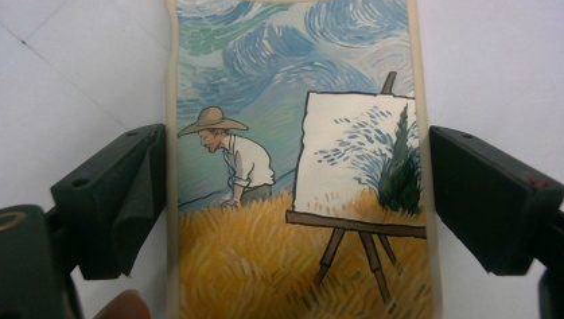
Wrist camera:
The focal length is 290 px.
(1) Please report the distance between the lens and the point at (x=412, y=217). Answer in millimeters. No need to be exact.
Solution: 84
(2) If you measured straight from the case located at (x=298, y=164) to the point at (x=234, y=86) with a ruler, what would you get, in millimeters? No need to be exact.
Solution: 31
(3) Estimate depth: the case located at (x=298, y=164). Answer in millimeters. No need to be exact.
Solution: 85
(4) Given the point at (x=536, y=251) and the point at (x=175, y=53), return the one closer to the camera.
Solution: point at (x=536, y=251)
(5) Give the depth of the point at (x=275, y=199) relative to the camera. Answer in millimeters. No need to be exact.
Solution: 84
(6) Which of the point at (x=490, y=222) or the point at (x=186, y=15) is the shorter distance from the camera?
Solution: point at (x=490, y=222)
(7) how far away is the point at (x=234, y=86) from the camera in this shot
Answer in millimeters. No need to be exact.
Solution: 90
